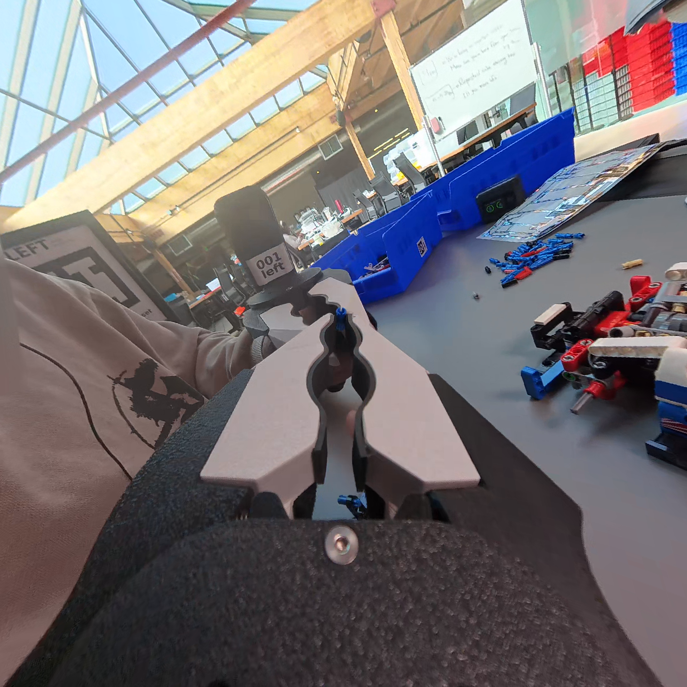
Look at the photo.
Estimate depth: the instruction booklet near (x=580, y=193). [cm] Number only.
40.5
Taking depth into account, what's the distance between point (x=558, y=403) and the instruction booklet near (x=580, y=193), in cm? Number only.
38.6
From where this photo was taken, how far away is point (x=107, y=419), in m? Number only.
0.253
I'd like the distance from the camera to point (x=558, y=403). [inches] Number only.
7.2
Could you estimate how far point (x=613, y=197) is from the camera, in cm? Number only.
38.0
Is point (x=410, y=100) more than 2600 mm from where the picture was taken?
Yep
